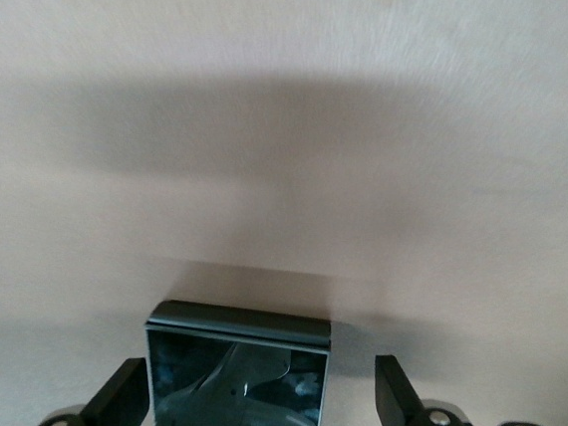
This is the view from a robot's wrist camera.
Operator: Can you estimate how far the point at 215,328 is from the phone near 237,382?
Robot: 2.4 cm
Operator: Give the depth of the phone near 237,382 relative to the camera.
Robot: 14.6 cm
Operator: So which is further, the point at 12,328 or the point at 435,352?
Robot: the point at 12,328
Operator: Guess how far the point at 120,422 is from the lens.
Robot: 12.3 cm
